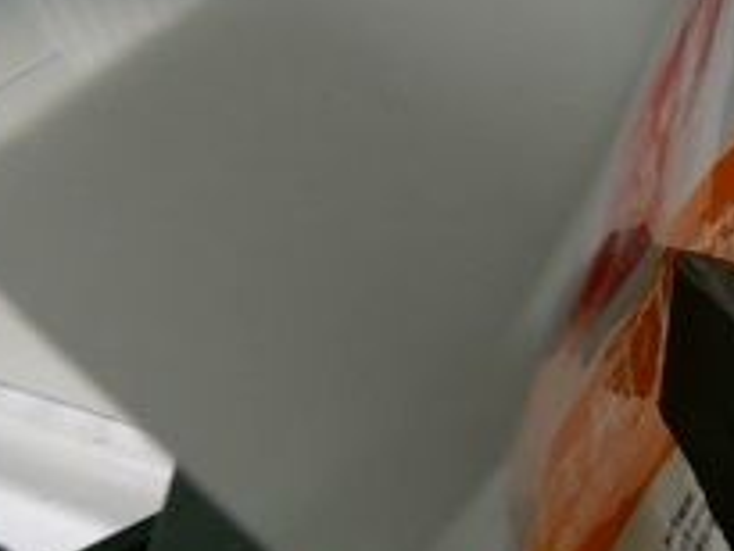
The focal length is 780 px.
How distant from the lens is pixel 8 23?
1.182 feet

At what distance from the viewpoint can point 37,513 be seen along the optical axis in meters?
0.245

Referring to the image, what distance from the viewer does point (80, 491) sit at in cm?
24.7

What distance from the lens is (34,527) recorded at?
0.789ft

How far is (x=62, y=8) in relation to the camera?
0.349m
